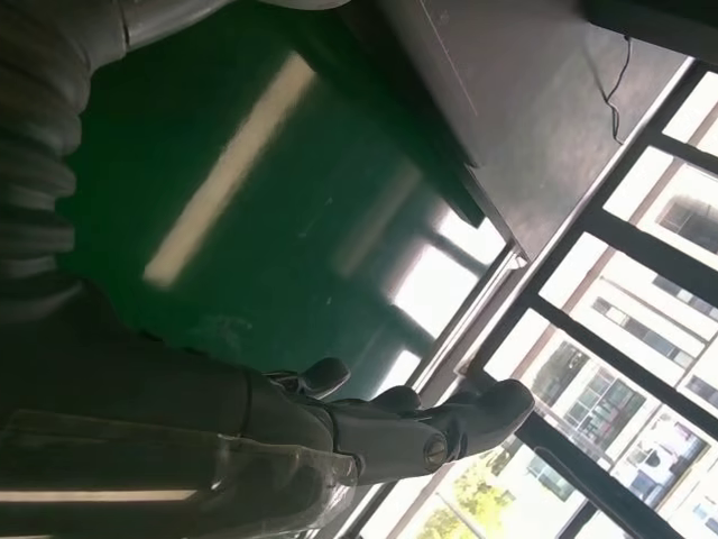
Operator: Which is nearer to us in this shot, point x=183, y=47 or point x=686, y=118?
Robot: Point x=183, y=47.
Operator: Could you figure out which of point x=427, y=303 and point x=486, y=486 is farther away?
Robot: Point x=486, y=486 is further.
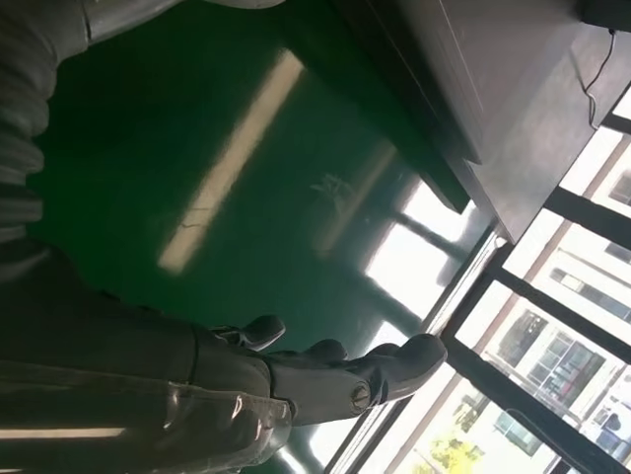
Operator: Which is nearer to us in this shot, point x=312, y=227 or point x=90, y=102?
Robot: Point x=90, y=102.
Operator: Could you figure out which of point x=191, y=71 and point x=518, y=80 is farther away?
Robot: Point x=518, y=80 is further.
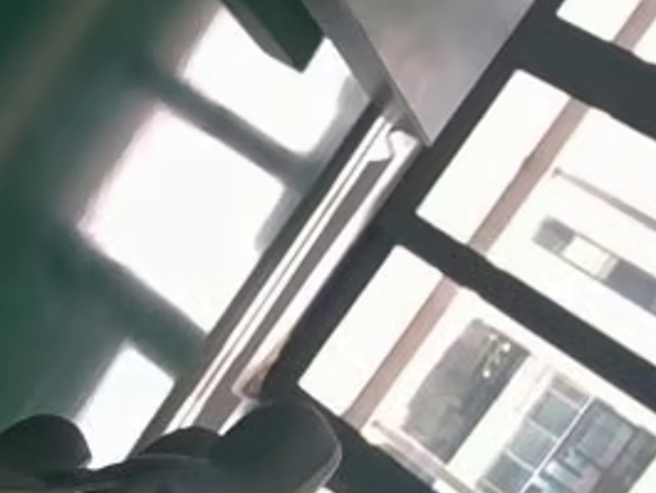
Operator: Which is nearer to us in this shot, point x=419, y=23 or point x=387, y=276?
Robot: Point x=419, y=23.
Operator: Could you figure out which of point x=345, y=105 and point x=575, y=206 is farther away?
Robot: Point x=575, y=206 is further.
